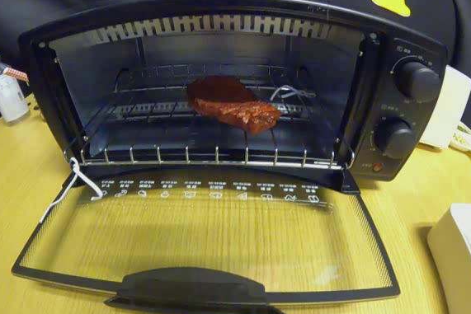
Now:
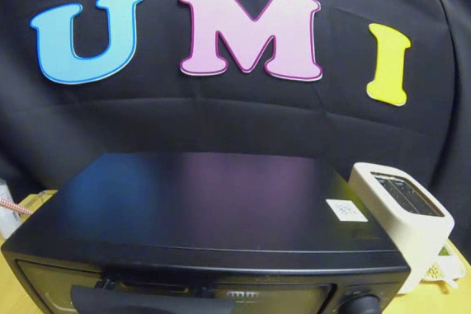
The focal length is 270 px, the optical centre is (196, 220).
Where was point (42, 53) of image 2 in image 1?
out of view
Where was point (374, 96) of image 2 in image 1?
[378, 4]
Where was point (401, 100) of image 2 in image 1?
[405, 12]
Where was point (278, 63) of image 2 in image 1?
out of view
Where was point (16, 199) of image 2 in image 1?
hidden
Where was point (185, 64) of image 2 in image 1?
out of view
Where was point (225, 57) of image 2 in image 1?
out of view
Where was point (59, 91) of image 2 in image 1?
out of view
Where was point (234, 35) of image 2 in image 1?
out of view
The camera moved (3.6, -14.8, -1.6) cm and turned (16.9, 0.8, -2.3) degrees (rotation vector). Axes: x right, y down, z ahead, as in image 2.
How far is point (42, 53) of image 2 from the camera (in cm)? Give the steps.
Match in image 1: out of view, so can't triangulate
Depth ~ 49.7 cm
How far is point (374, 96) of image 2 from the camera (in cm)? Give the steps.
Match in image 1: (378, 4)
Lens distortion: too large to triangulate
Depth ~ 54.6 cm
